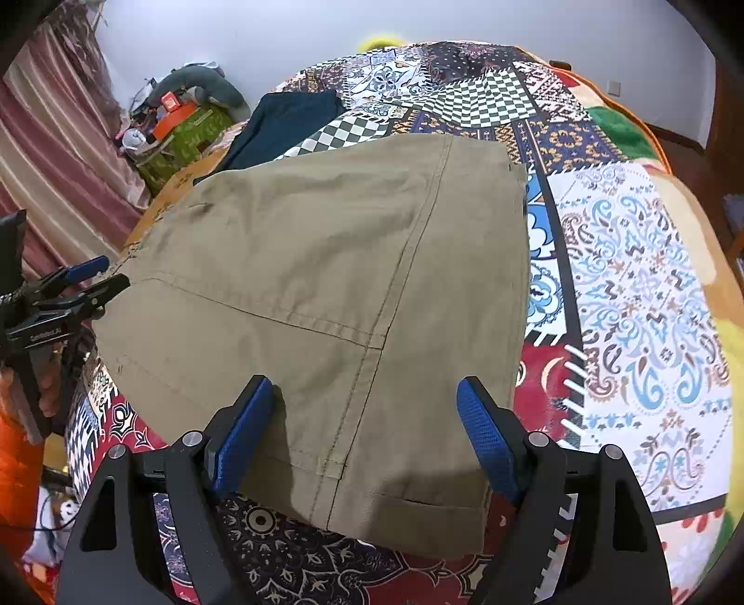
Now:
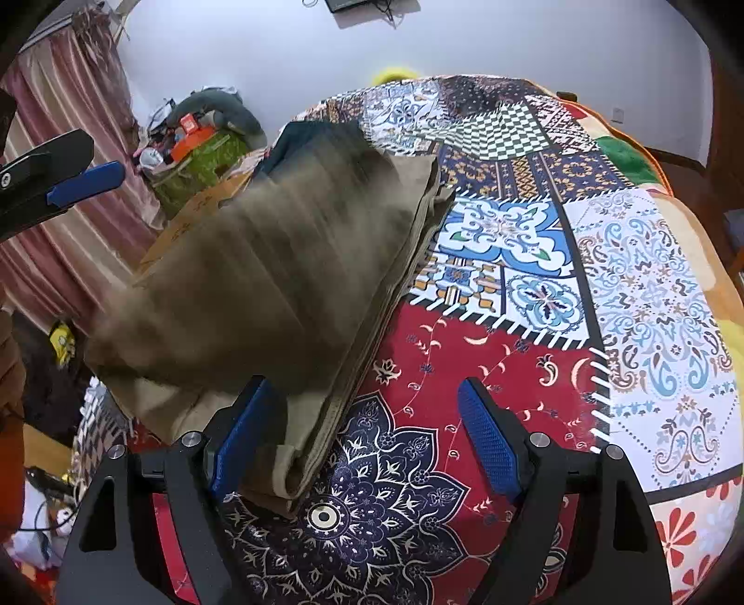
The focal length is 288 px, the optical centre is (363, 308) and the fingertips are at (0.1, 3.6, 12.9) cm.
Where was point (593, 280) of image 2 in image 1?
[576, 263]
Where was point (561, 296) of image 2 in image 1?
[538, 281]
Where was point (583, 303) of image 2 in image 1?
[563, 290]
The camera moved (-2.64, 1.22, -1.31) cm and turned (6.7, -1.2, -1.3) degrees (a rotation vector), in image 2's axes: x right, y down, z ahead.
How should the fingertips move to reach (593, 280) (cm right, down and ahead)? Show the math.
Match in image 1: (576, 263)
Lens distortion: large, but it mostly cancels out here
Corrected for the turn = (576, 263) rotated by (-6.7, 1.2, 1.3) degrees = (584, 302)
Disparity in y = 302 - 280 = 22 px
Pixels from centre = 302 - 308 = -6 px
Depth = (focal length · move down - pixels from centre · move ahead) / disparity = (288 · 1.22 - (-6) · (-1.31)) / 22 = (351.36 - 7.86) / 22 = 343.5 / 22 = 15.6 cm
Right of the camera ≈ 16.3 cm
Down from the camera ≈ -2.0 cm
From the fingertips = (right, down, depth) - fingertips = (16.3, -2.0, 15.6) - (0.1, 3.6, 12.9) = (16.2, -5.6, 2.7) cm
Between the fingers? no
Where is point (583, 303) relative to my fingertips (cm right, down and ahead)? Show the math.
Match in image 1: (563, 290)
Lens distortion: large, but it mostly cancels out here
Corrected for the turn = (563, 290) rotated by (-6.7, 1.2, 1.3) degrees = (572, 328)
Disparity in y = 328 - 303 = 25 px
Pixels from centre = 328 - 308 = 20 px
Depth = (focal length · move down - pixels from centre · move ahead) / disparity = (288 · 1.22 - 20 · (-1.31)) / 25 = (351.36 - (-26.2)) / 25 = 377.56 / 25 = 15.1 cm
Right of the camera ≈ 14.7 cm
Down from the camera ≈ -0.3 cm
From the fingertips = (right, down, depth) - fingertips = (14.7, -0.3, 15.1) - (0.1, 3.6, 12.9) = (14.6, -3.9, 2.2) cm
Between the fingers? no
